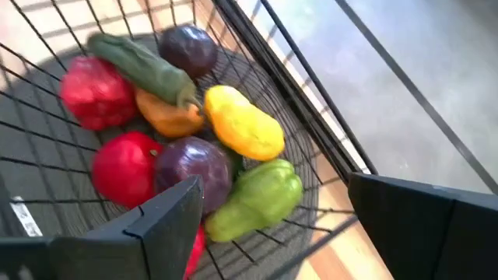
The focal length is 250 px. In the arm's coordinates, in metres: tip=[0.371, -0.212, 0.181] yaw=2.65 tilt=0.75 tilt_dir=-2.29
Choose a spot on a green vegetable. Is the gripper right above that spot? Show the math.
Green vegetable: at (265, 197)
Going straight down, the gripper lands at: (237, 212)
Offset right in the picture: about 0.024 m
Offset up in the picture: about 0.013 m
Picture right, in the arm's axes = (cos(yaw), sin(yaw)) = (cos(2.65), sin(2.65)) = (-0.882, 0.472)
Picture up, in the arm's axes = (-sin(yaw), cos(yaw)) = (-0.472, -0.882)
Move = offset right * picture right + offset up * picture up = 0.024 * (-0.882, 0.472) + 0.013 * (-0.472, -0.882) = (-0.027, 0.000) m
New position = tip + move = (0.371, -0.212) + (-0.027, 0.000) = (0.344, -0.212) m
Length of the move = sqrt((-0.027)^2 + 0.000^2) = 0.027 m
Lined up (within 0.02 m)? 0.027 >= 0.02, so no
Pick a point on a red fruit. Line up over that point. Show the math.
Red fruit: at (125, 158)
Going straight down, the gripper lands at: (237, 212)
Offset right in the picture: about -0.100 m
Offset up in the picture: about 0.042 m
Picture right, in the arm's axes = (cos(yaw), sin(yaw)) = (cos(2.65), sin(2.65)) = (-0.882, 0.472)
Picture up, in the arm's axes = (-sin(yaw), cos(yaw)) = (-0.472, -0.882)
Move = offset right * picture right + offset up * picture up = -0.100 * (-0.882, 0.472) + 0.042 * (-0.472, -0.882) = (0.068, -0.084) m
New position = tip + move = (0.371, -0.212) + (0.068, -0.084) = (0.439, -0.296) m
Length of the move = sqrt(0.068^2 + (-0.084)^2) = 0.108 m
Lined up to begin with (within 0.02 m)? 0.108 >= 0.02, so no
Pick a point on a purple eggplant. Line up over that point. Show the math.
Purple eggplant: at (191, 156)
Going straight down, the gripper lands at: (237, 212)
Offset right in the picture: about -0.044 m
Offset up in the picture: about 0.039 m
Picture right, in the arm's axes = (cos(yaw), sin(yaw)) = (cos(2.65), sin(2.65)) = (-0.882, 0.472)
Picture up, in the arm's axes = (-sin(yaw), cos(yaw)) = (-0.472, -0.882)
Move = offset right * picture right + offset up * picture up = -0.044 * (-0.882, 0.472) + 0.039 * (-0.472, -0.882) = (0.020, -0.055) m
New position = tip + move = (0.371, -0.212) + (0.020, -0.055) = (0.391, -0.267) m
Length of the move = sqrt(0.020^2 + (-0.055)^2) = 0.059 m
Lined up to begin with (within 0.02 m)? 0.059 >= 0.02, so no
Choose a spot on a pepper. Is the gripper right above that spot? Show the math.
Pepper: at (247, 131)
Going straight down, the gripper lands at: (237, 212)
Offset right in the picture: about 0.004 m
Offset up in the picture: about 0.069 m
Picture right, in the arm's axes = (cos(yaw), sin(yaw)) = (cos(2.65), sin(2.65)) = (-0.882, 0.472)
Picture up, in the arm's axes = (-sin(yaw), cos(yaw)) = (-0.472, -0.882)
Move = offset right * picture right + offset up * picture up = 0.004 * (-0.882, 0.472) + 0.069 * (-0.472, -0.882) = (-0.036, -0.059) m
New position = tip + move = (0.371, -0.212) + (-0.036, -0.059) = (0.335, -0.271) m
Length of the move = sqrt((-0.036)^2 + (-0.059)^2) = 0.069 m
Lined up (within 0.02 m)? 0.069 >= 0.02, so no
